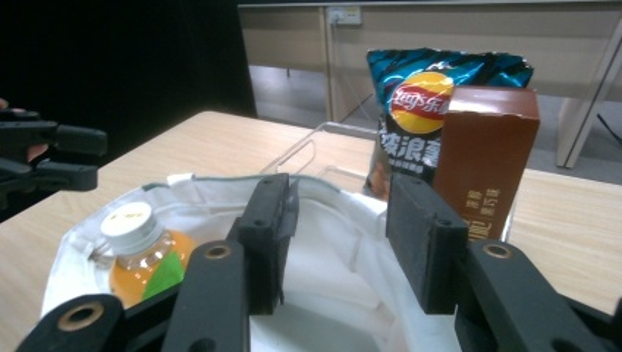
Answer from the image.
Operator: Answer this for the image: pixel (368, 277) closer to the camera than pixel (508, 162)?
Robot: no
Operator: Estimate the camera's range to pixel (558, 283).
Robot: roughly 0.31 meters
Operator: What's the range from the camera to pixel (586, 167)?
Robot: roughly 1.43 meters
